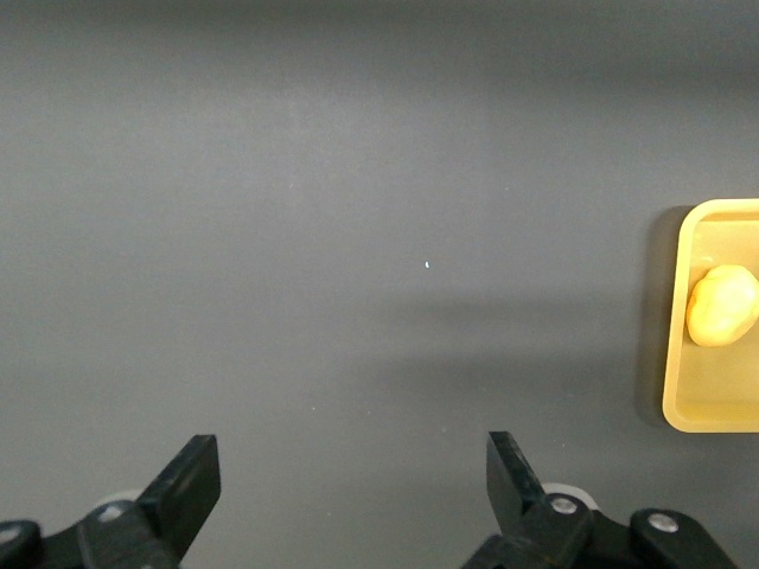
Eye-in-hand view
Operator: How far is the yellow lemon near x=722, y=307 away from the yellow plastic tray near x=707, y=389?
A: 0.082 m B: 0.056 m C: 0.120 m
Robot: C
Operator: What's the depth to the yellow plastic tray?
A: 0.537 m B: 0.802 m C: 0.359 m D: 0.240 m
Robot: A
